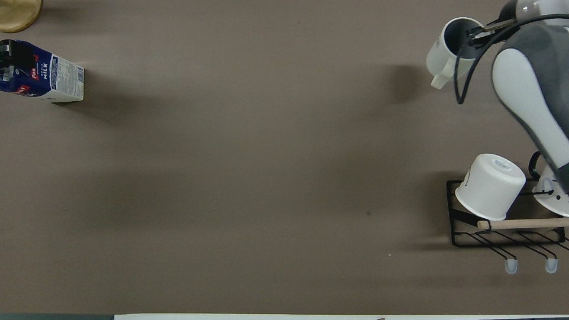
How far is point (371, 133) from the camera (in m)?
0.85
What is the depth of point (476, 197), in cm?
71.1
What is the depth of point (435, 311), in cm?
81.3
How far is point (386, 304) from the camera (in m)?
0.81
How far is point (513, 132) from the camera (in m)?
0.85
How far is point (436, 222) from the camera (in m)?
0.83
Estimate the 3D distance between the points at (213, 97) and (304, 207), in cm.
30.0
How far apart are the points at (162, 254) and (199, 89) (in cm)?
34.6
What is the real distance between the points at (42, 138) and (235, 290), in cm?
51.1
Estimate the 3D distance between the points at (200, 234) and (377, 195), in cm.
37.4
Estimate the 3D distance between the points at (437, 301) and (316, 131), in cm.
41.9
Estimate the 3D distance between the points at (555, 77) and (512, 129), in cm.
50.9
